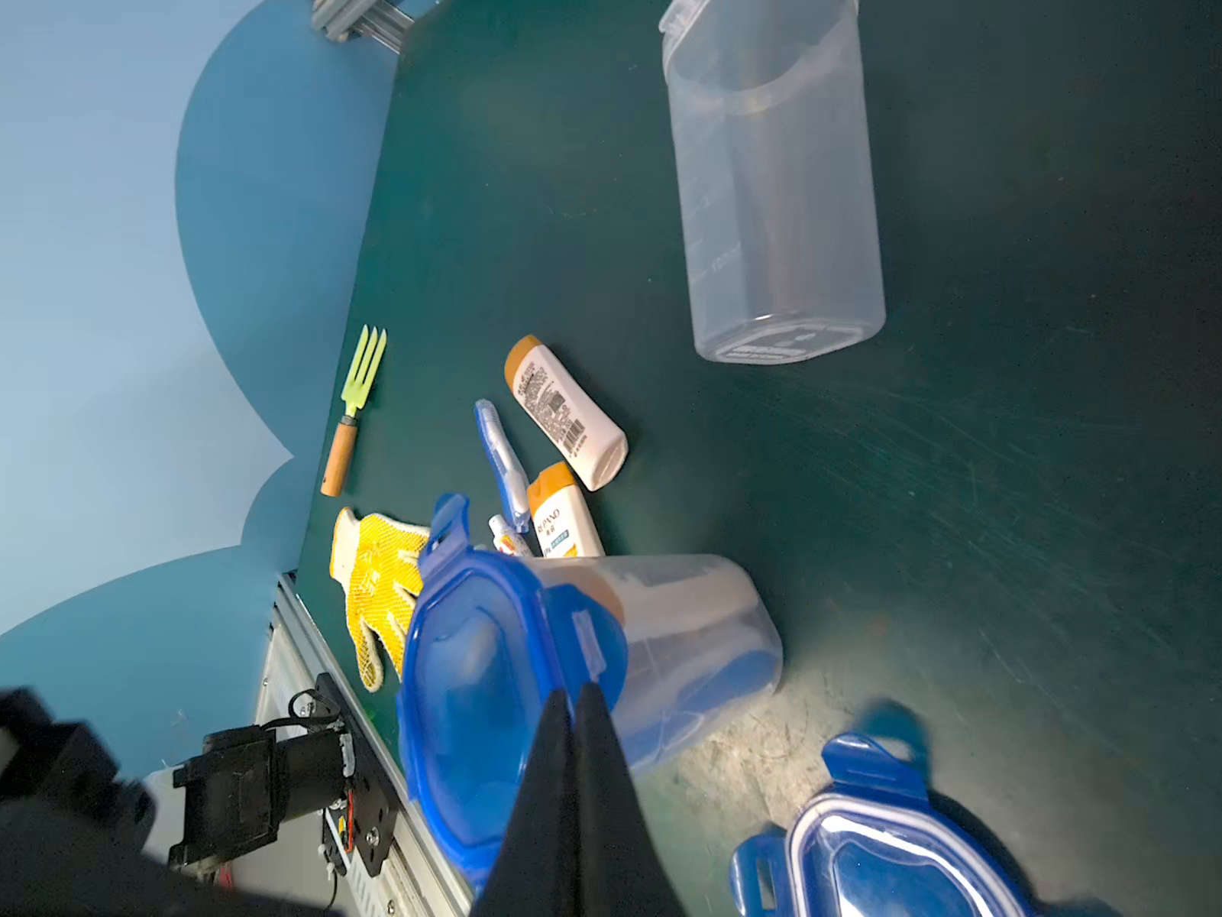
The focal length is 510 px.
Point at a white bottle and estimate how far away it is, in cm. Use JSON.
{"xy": [548, 393], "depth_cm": 33.6}
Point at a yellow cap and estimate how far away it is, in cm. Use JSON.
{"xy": [528, 341], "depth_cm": 36.8}
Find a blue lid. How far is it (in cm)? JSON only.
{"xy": [869, 857], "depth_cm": 19.9}
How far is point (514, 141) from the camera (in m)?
0.448
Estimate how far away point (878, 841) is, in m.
0.197
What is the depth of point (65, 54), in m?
0.501
